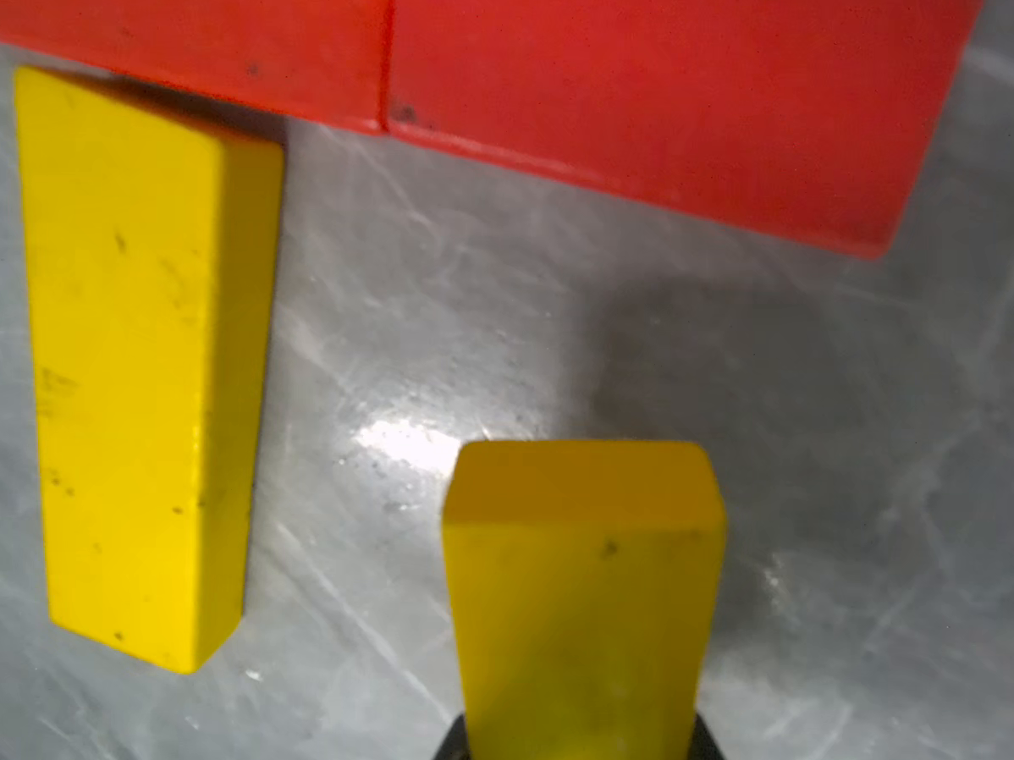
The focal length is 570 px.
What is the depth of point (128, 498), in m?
0.097
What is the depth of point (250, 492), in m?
0.106
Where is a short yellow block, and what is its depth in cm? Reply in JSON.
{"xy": [149, 194], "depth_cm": 7.7}
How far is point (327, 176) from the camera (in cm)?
8.6
